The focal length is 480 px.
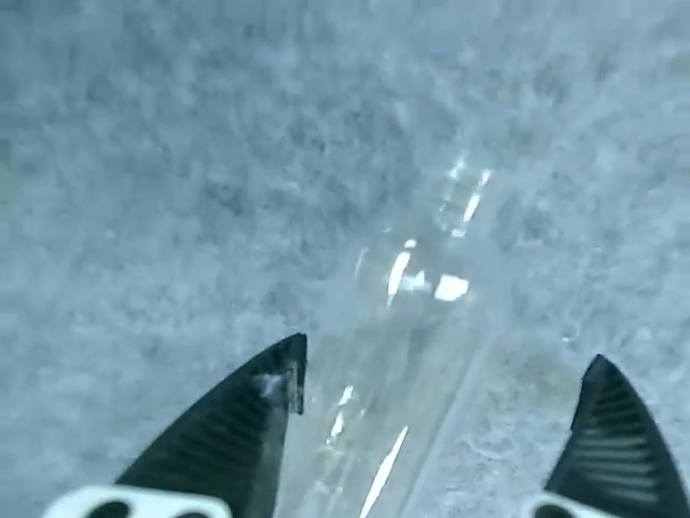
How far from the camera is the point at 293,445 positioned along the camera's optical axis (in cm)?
16.4

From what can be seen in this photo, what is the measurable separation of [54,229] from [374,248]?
0.088 metres

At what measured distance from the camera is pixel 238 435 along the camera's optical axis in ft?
0.302

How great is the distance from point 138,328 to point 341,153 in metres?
0.082

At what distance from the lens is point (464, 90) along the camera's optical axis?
11.5 centimetres

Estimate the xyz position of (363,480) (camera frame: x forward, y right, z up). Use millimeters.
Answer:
(170, 2, -77)

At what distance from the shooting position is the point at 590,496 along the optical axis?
0.246 feet

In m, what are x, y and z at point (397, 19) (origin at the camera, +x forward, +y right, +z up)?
(0.109, 0.009, 0.054)

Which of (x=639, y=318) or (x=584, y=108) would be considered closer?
(x=584, y=108)

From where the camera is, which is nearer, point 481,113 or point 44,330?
point 481,113

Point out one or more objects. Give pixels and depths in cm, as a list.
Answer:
- grey carpet [162, 163]: 12.5 cm

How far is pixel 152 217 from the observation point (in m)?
0.131

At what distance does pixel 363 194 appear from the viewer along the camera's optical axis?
0.126 metres

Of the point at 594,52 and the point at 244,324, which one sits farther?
the point at 244,324

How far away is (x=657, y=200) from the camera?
0.408ft

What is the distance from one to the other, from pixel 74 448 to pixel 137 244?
0.085 meters

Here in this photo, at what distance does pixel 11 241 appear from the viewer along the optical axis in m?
0.136

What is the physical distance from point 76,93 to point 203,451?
0.091 metres
